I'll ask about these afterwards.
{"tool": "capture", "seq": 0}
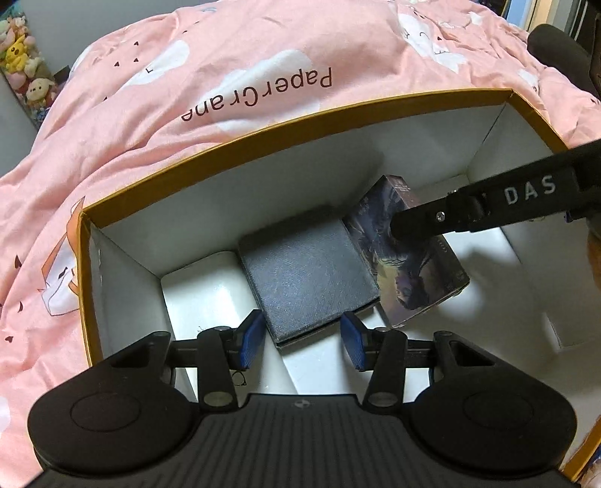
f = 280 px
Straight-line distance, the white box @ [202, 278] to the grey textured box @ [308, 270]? 7 cm
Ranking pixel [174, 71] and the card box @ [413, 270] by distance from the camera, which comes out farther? Pixel [174, 71]
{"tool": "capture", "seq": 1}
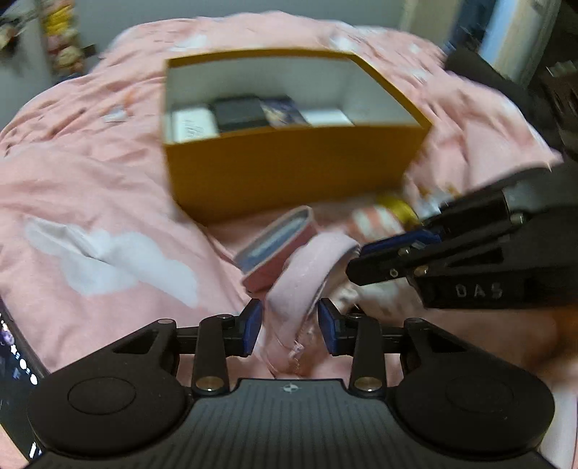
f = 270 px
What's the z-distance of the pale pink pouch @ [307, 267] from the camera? 16 cm
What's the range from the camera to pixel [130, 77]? 39 cm
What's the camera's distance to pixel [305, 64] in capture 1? 36 cm
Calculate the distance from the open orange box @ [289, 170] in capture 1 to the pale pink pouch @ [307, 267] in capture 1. 13 cm
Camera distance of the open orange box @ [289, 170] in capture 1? 26 cm
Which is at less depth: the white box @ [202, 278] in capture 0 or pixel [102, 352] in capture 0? Pixel [102, 352] in capture 0
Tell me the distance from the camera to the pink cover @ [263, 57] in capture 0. 26 cm
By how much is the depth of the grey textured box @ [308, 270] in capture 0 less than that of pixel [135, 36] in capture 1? 43 cm
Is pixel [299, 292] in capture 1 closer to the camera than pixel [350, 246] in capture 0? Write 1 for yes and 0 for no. 1
